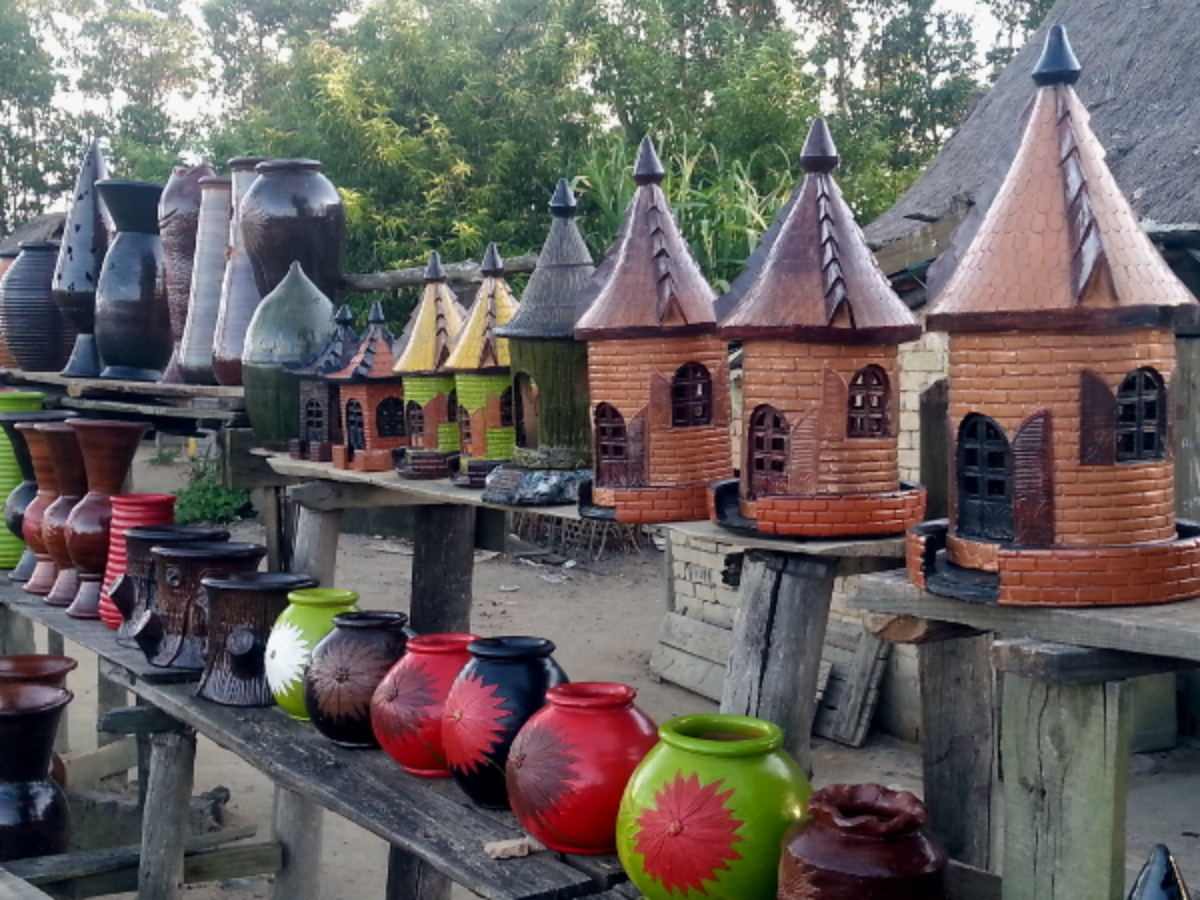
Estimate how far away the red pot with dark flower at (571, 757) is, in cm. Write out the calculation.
Opposite edges: (581, 681), (581, 854)
Physical size ≈ 33.0 cm
Size in the image = 854 − 681 = 173 px
Focal length ≈ 1290 px
Distance = focal length × physical size / size in the image = 1290 × 33.0 / 173 = 246.1 cm
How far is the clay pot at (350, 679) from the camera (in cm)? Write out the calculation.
Opposite edges: (375, 610), (336, 743)
Physical size ≈ 34.5 cm
Size in the image = √((375 − 336)² + (743 − 610)²) = 139 px
Distance = focal length × physical size / size in the image = 1290 × 34.5 / 139 = 320.2 cm
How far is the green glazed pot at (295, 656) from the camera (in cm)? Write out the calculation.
Opposite edges: (348, 590), (292, 717)
Physical size ≈ 37.4 cm
Size in the image = √((348 − 292)² + (717 − 590)²) = 139 px
Distance = focal length × physical size / size in the image = 1290 × 37.4 / 139 = 347.1 cm
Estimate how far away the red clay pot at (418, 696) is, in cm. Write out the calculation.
Opposite edges: (443, 632), (413, 775)
Physical size ≈ 33.7 cm
Size in the image = √((443 − 413)² + (775 − 632)²) = 146 px
Distance = focal length × physical size / size in the image = 1290 × 33.7 / 146 = 297.8 cm
